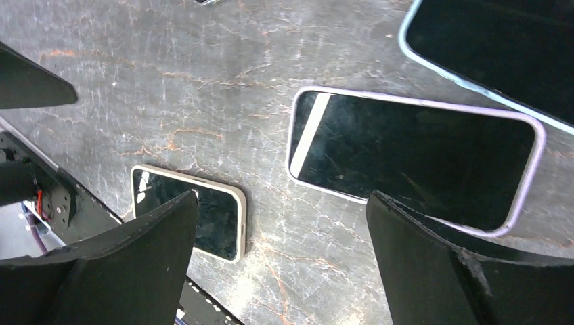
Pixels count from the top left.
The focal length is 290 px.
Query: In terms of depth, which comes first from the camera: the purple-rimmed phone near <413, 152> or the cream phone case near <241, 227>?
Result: the purple-rimmed phone
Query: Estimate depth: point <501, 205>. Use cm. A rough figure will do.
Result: around 17 centimeters
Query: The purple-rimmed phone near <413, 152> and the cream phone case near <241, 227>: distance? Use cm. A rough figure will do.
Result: around 16 centimeters
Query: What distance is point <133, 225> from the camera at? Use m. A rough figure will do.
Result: around 0.10 meters
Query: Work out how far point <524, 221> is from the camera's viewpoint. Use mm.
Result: around 176 millimeters
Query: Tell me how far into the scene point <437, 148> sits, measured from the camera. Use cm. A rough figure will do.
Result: around 18 centimeters
